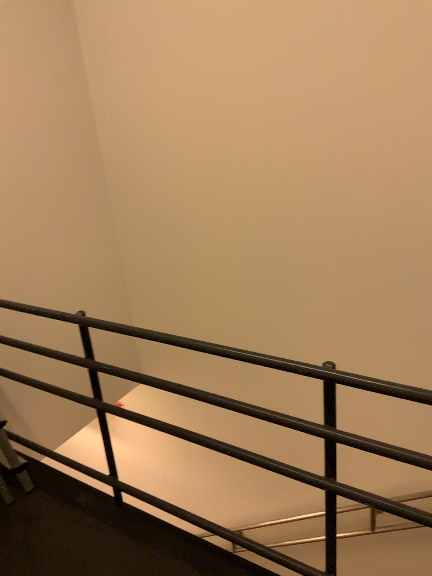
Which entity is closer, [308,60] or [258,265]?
[308,60]

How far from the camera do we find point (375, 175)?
2180 millimetres

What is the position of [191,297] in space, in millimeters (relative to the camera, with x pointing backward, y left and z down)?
(-3053, 152, 98)

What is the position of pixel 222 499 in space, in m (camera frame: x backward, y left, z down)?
(-3.54, -0.06, 1.61)

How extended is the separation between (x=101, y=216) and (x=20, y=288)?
75 cm

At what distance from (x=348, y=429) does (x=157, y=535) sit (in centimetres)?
131

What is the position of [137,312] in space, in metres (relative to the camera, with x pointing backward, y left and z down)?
(-3.32, 0.54, 0.22)

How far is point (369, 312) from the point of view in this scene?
2.43 meters

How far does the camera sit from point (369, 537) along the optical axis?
10.2ft

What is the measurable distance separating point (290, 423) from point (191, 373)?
200 cm

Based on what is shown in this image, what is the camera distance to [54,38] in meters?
2.68

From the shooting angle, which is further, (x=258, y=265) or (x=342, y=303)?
(x=258, y=265)

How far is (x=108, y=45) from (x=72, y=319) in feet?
6.07

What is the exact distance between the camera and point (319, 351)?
267 centimetres

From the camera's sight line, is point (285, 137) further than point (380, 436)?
No

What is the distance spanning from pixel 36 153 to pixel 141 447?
2568 mm

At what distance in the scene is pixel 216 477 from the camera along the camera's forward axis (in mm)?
3580

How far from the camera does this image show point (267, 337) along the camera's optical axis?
283 centimetres

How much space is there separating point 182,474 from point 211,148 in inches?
100

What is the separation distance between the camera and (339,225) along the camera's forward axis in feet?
7.75

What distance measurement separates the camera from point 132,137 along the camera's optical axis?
9.41 ft

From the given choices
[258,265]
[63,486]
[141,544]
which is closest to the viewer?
[141,544]

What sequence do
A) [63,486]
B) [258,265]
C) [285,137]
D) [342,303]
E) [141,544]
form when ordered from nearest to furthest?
[141,544]
[63,486]
[285,137]
[342,303]
[258,265]
